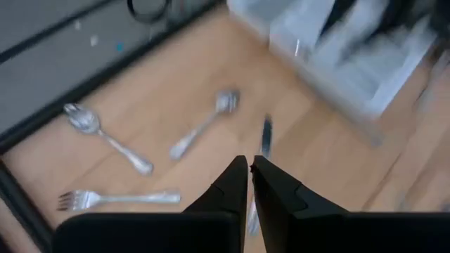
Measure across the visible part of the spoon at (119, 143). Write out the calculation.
Real size ≈ 18.5 cm
Edges: (64, 106), (153, 167)
Size in pixels = sqrt((153 - 64)^2 + (167 - 106)^2) = 108 px
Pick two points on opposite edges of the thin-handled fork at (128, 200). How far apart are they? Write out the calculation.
Real size ≈ 18.8 cm
Edges: (59, 200), (180, 200)
Size in pixels = 180 - 59 = 121 px
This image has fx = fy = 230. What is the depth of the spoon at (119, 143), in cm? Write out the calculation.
Depth = focal length * real size / size in pixels = 230 * 18.5 / 108 = 39.4 cm
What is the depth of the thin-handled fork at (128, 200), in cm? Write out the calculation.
Depth = focal length * real size / size in pixels = 230 * 18.8 / 121 = 35.7 cm
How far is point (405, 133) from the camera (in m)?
0.475
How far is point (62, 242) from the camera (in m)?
0.035
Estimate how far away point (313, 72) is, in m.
0.479
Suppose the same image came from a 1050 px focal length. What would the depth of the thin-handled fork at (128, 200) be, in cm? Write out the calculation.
Depth = focal length * real size / size in pixels = 1050 * 18.8 / 121 = 163.1 cm
